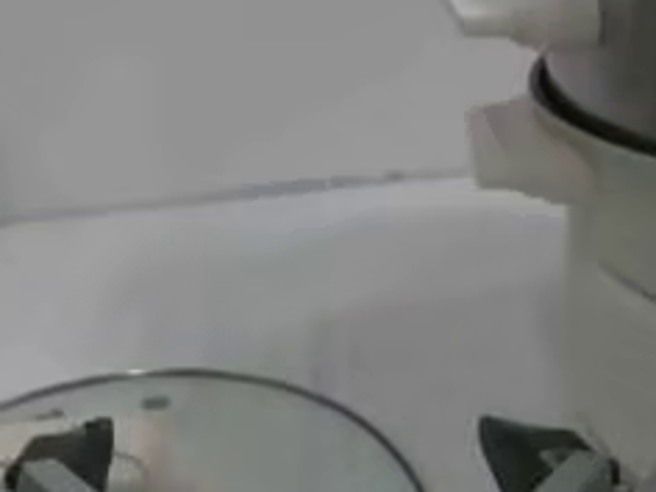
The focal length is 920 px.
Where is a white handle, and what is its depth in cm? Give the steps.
Position in the image: (529, 4)
Opposite edges: (446, 1), (596, 1)
Size in pixels = 596 - 446 = 150 px
Physical size ~ 5.2 cm
Depth = focal length * physical size / size in pixels = 920 * 5.2 / 150 = 31.9 cm
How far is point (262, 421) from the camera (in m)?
0.430
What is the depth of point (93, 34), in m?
0.683
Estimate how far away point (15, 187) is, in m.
0.733
